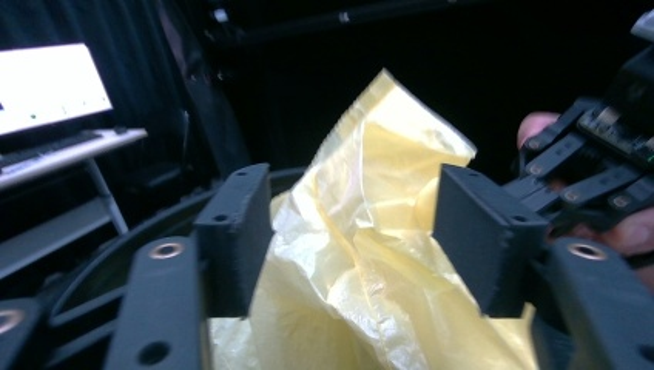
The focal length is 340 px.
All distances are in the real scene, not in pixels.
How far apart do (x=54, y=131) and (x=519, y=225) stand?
2182mm

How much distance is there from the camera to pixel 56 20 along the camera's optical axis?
5.971 ft

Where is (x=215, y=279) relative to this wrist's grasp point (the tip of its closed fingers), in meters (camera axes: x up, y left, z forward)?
(-0.015, 0.036, -0.033)

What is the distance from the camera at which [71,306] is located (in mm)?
194

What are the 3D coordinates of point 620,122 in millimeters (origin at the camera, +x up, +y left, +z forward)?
(36, -170, 192)

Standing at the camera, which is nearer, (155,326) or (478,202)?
(155,326)

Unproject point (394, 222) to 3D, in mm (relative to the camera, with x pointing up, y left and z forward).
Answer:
(-18, -32, 159)

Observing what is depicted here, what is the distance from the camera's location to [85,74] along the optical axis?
178.2 centimetres

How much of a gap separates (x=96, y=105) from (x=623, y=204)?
87.98 inches

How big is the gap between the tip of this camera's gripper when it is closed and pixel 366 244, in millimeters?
44

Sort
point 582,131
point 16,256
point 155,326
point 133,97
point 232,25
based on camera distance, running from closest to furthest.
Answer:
point 155,326
point 582,131
point 232,25
point 16,256
point 133,97

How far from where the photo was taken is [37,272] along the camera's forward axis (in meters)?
1.847

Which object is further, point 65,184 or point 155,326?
point 65,184

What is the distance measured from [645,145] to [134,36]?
8.672 ft

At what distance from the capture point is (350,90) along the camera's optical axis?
1195 mm

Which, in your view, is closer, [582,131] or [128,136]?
[582,131]

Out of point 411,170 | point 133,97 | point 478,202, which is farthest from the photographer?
point 133,97

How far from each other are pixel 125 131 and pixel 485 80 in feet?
5.497

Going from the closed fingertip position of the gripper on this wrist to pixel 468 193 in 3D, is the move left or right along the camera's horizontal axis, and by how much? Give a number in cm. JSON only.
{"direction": "right", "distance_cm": 2.8}

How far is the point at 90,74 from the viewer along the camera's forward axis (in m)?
1.801

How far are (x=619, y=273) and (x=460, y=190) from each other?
0.038 metres

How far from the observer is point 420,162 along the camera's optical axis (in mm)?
172

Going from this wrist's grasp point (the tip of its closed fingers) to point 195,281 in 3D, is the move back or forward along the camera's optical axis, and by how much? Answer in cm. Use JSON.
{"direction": "back", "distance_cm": 5.0}

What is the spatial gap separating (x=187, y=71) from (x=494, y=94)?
1.200 meters

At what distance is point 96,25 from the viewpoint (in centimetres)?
198.6

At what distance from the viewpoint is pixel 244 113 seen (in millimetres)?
1528

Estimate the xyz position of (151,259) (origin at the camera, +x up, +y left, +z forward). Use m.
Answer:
(-0.016, 0.037, 0.071)
